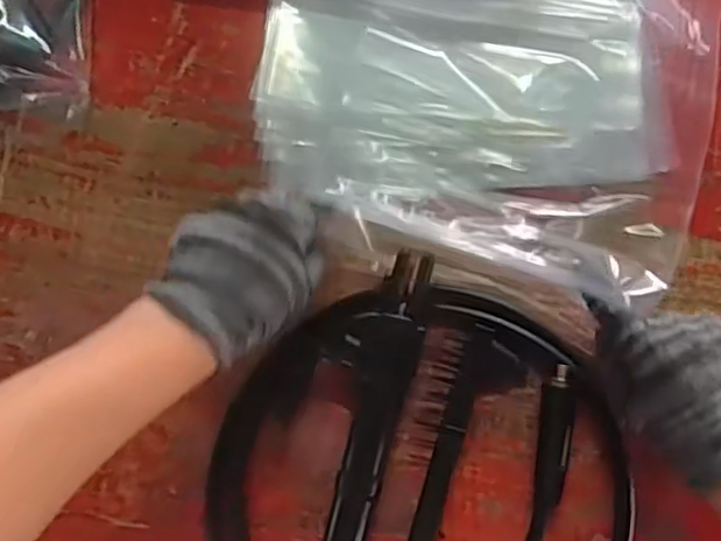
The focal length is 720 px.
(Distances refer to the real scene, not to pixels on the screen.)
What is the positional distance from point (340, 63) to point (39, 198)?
0.226 meters

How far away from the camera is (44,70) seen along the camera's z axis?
0.530 m

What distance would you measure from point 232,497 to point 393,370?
0.412 ft

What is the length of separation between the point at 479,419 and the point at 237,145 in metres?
0.251

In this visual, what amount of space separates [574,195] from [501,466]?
185mm

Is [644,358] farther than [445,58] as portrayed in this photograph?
No

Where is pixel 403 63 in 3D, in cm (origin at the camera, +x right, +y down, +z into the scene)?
(3.2, -14.6, 50.5)

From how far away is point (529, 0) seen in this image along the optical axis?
50.6 cm

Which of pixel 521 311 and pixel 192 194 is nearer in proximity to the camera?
pixel 521 311

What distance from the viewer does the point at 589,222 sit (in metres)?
0.472

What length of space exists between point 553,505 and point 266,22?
0.381 metres

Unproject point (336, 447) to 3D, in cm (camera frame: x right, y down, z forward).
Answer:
(-1.2, 10.7, 45.6)

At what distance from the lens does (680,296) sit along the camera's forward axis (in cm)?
44.9

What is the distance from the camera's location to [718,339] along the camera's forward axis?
380mm

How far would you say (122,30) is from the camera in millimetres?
555

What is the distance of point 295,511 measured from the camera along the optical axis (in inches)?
17.96

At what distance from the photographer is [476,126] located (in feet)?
1.619

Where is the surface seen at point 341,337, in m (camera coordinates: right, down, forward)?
(-0.009, 0.040, 0.451)

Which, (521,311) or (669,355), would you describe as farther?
(521,311)

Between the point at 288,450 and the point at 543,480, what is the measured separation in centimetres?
15.6

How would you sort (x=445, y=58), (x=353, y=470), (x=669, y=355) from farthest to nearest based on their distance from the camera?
(x=445, y=58)
(x=353, y=470)
(x=669, y=355)

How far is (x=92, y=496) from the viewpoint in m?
0.474

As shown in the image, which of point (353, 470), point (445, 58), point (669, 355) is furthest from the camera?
point (445, 58)
